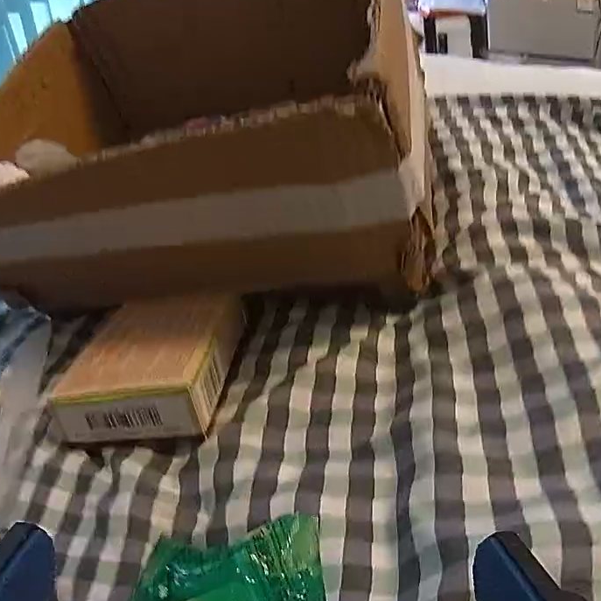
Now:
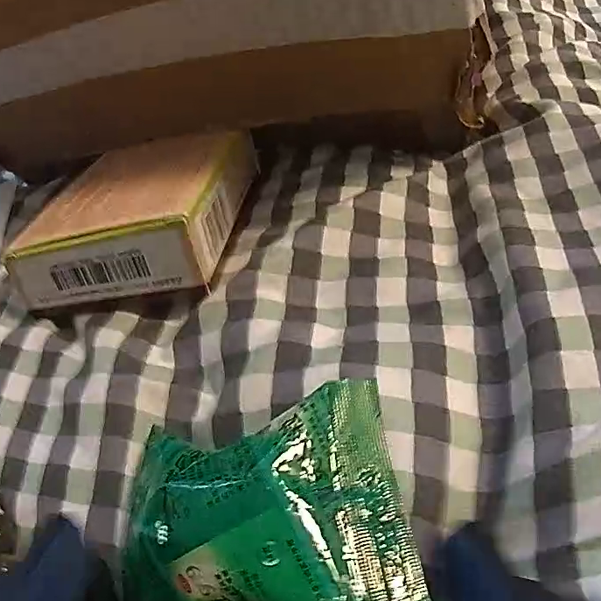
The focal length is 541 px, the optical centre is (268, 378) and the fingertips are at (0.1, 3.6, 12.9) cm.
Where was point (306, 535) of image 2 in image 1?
[258, 599]
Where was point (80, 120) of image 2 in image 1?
[101, 279]
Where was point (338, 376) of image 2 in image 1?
[294, 506]
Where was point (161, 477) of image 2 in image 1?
[166, 561]
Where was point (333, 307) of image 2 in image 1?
[296, 450]
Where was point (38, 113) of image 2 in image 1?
[65, 269]
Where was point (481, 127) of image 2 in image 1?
[427, 288]
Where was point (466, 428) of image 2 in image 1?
[384, 531]
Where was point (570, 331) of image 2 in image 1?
[472, 463]
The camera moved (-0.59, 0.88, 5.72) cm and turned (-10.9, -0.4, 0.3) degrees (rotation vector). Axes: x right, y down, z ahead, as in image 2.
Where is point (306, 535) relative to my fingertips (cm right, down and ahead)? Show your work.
Same point in image 1: (258, 599)
Lens distortion: too large to triangulate
Depth by eye ≈ 9.5 cm
Right of the camera = (x - centre x) × depth / focal length = (306 - 268) × 9.5 / 541 = 0.7 cm
Down from the camera = (y - centre y) × depth / focal length = (535 - 378) × 9.5 / 541 = 2.8 cm
Offset = (right, down, depth) - fingertips = (0.7, 2.8, 9.5) - (0.1, 3.6, 12.9) = (0.6, -0.8, -3.4) cm
Would the fingertips close on that exact spot? maybe
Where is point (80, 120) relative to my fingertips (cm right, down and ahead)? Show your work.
Same point in image 1: (101, 279)
Lens distortion: too large to triangulate
Depth by eye ≈ 21.1 cm
Right of the camera ≈ -8.4 cm
Down from the camera ≈ -11.5 cm
Offset = (right, down, depth) - fingertips = (-8.4, -11.5, 21.1) - (0.1, 3.6, 12.9) = (-8.5, -15.1, 8.2) cm
Would the fingertips close on that exact spot? no
